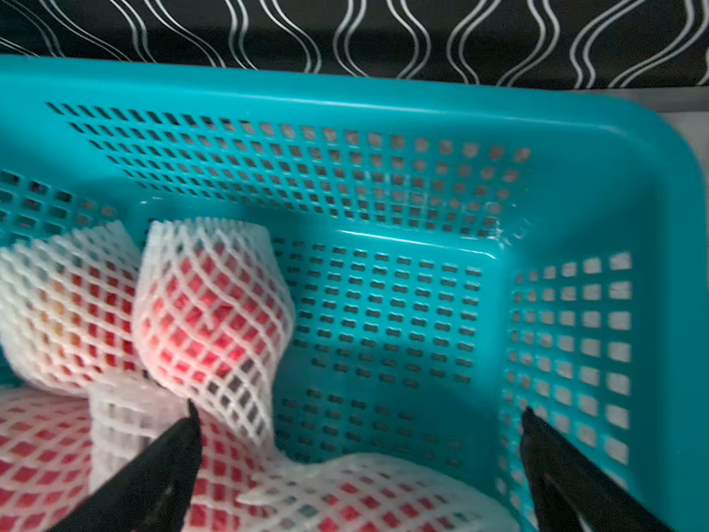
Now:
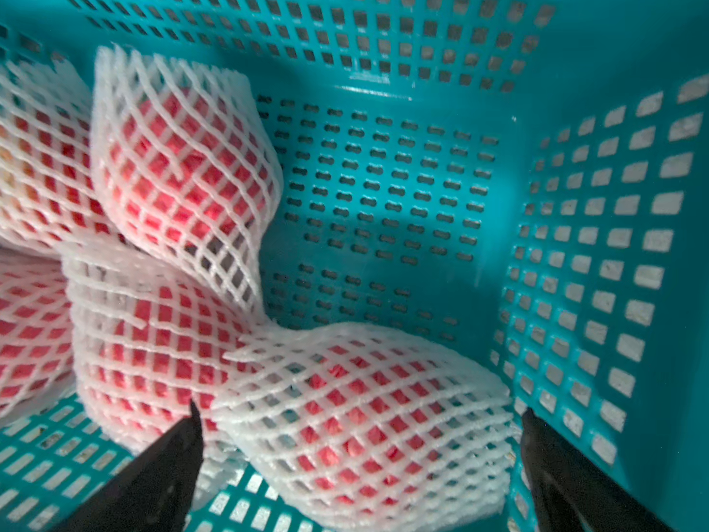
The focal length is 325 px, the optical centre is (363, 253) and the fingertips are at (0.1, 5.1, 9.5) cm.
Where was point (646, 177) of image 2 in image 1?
[600, 326]
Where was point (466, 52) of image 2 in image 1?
[449, 199]
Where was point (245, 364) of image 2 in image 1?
[257, 507]
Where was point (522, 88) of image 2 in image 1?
[499, 226]
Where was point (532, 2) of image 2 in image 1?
[499, 168]
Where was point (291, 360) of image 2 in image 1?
[303, 501]
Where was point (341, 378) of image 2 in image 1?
[352, 522]
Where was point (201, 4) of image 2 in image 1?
[226, 167]
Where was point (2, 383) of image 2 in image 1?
out of view
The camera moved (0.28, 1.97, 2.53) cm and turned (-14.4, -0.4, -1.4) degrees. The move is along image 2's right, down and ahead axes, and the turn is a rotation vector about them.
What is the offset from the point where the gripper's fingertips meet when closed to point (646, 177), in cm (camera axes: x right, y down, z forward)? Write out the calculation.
Match in image 1: (600, 326)
Lens distortion: small, but non-square pixels can throw off triangulation
Estimated depth ≈ 10.8 cm
Right of the camera ≈ 9.4 cm
Down from the camera ≈ -2.3 cm
Offset = (right, down, depth) − fingertips = (9.4, -2.3, 10.8) − (0.1, 5.1, 9.5) = (9.3, -7.4, 1.3) cm
Would the fingertips close on that exact spot? no
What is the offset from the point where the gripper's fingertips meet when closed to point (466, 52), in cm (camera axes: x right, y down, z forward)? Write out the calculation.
Match in image 1: (449, 199)
Lens distortion: small, but non-square pixels can throw off triangulation
Estimated depth ≈ 14.7 cm
Right of the camera ≈ 4.7 cm
Down from the camera ≈ -8.5 cm
Offset = (right, down, depth) − fingertips = (4.7, -8.5, 14.7) − (0.1, 5.1, 9.5) = (4.6, -13.6, 5.2) cm
Would the fingertips close on that exact spot? no
